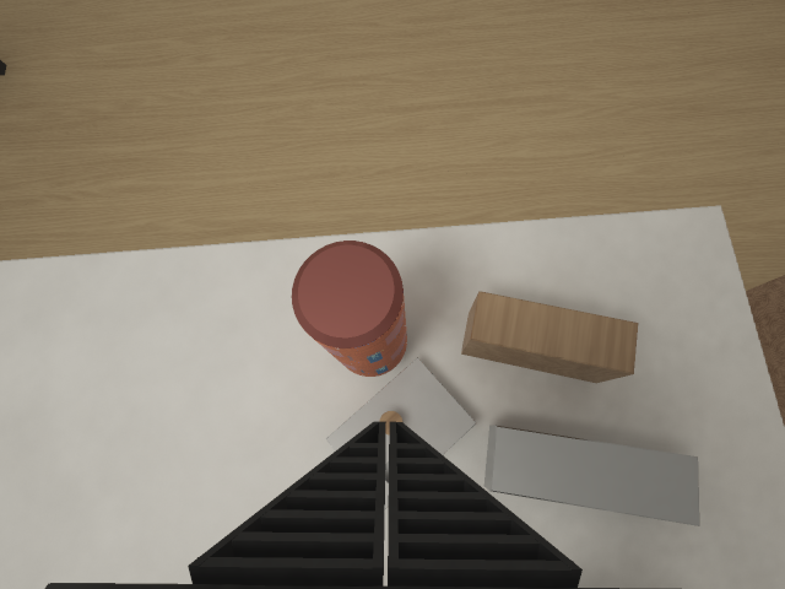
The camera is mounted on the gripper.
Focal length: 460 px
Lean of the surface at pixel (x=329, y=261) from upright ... 90 deg
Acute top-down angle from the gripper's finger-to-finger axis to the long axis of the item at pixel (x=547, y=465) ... 8 deg
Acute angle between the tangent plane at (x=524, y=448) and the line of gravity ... 90 deg
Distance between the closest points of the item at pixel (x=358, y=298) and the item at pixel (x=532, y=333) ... 4.0 centimetres
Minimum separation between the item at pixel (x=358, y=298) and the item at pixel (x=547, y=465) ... 7.6 centimetres
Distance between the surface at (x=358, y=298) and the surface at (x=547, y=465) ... 17.1 centimetres
